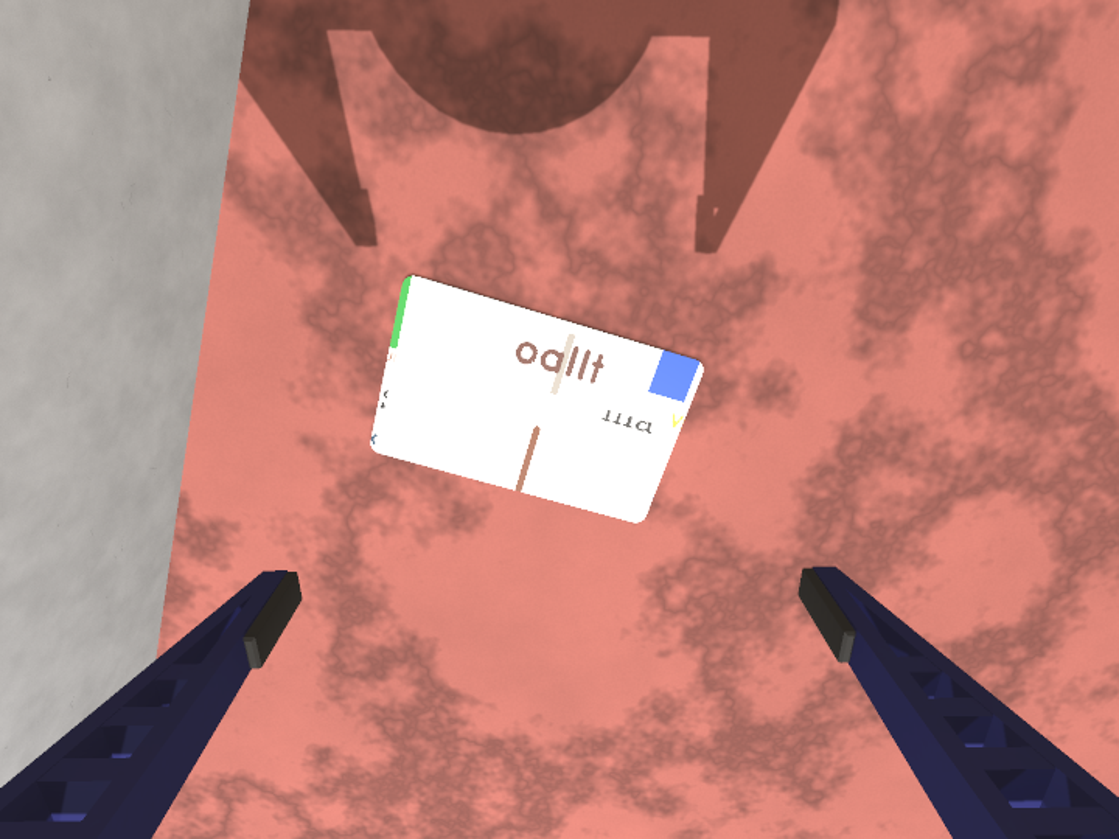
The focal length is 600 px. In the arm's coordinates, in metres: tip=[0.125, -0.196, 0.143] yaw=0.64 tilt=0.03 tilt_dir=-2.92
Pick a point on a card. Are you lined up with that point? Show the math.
Card: at (530, 400)
Going straight down, the gripper lands at: (559, 409)
Gap right in the picture ≈ -0.008 m
Gap up in the picture ≈ 0.002 m
Picture right, in the arm's axes = (cos(yaw), sin(yaw)) = (cos(0.64), sin(0.64)) = (0.802, 0.597)
Picture up, in the arm's axes = (-sin(yaw), cos(yaw)) = (-0.597, 0.802)
Move = gap right · picture right + gap up · picture up = -0.008 · (0.802, 0.597) + 0.002 · (-0.597, 0.802) = (-0.008, -0.003) m
Target = tip + move = (0.125, -0.196) + (-0.008, -0.003) = (0.117, -0.199) m
Distance to move = √((-0.008)² + (-0.003)²) = 0.009 m
Lined up (within 0.02 m)? 0.009 < 0.02, so yes
